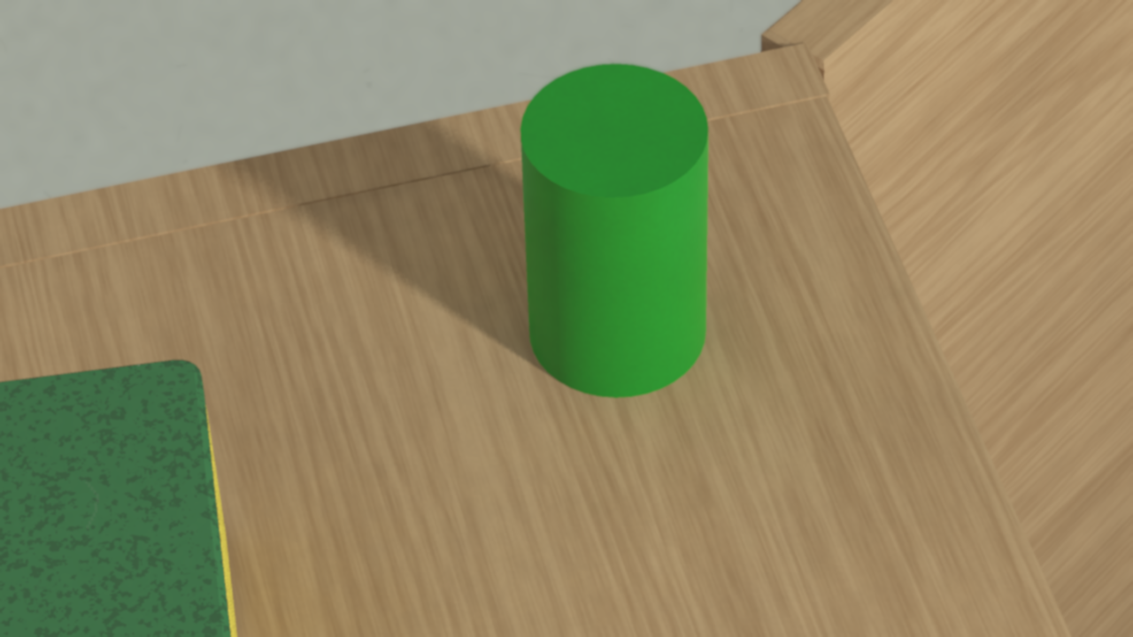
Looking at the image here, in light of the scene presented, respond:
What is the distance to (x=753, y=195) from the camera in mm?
590

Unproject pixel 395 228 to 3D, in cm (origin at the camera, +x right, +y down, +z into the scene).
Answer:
(-2.8, -1.5, 58.7)

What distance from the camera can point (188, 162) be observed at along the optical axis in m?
2.290

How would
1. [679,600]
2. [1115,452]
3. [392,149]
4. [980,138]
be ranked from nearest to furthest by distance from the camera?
1. [679,600]
2. [392,149]
3. [980,138]
4. [1115,452]

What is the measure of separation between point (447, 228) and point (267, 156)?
0.035 m

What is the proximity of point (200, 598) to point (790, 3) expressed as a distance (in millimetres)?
1915

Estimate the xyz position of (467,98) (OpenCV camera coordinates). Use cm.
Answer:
(-6.4, -14.4, 232.3)

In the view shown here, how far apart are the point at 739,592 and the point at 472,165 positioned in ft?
0.324

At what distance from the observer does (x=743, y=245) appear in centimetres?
58.3

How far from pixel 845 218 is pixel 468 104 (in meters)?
1.740

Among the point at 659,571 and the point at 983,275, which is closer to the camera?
the point at 659,571

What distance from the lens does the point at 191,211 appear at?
1.935ft

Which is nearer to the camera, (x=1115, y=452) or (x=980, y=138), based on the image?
(x=980, y=138)

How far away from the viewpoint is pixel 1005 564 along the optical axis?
538mm

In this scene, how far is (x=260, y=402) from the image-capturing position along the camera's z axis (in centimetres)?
56.2

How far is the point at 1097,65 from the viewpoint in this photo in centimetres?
70.4

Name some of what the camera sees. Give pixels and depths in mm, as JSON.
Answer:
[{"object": "cylinder", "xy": [615, 228], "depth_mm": 532}]

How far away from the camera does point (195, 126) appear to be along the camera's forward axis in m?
2.311
